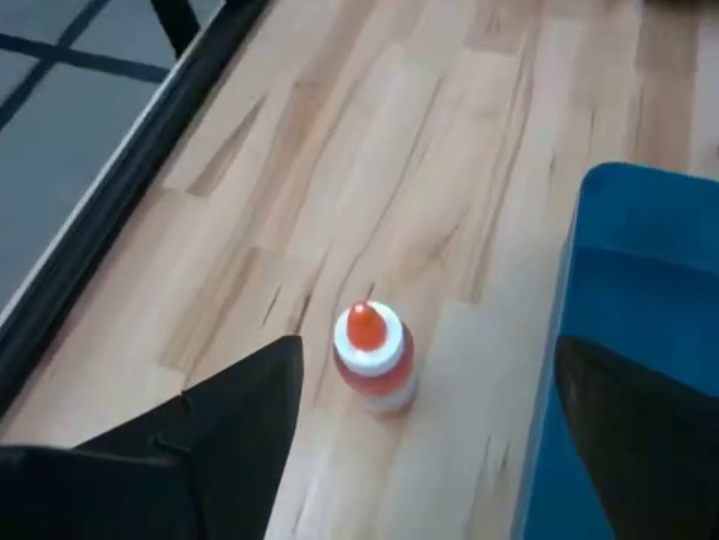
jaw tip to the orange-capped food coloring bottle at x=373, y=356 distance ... 7.8 cm.
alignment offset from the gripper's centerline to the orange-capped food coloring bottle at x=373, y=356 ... 1.6 cm left and 3.7 cm down.
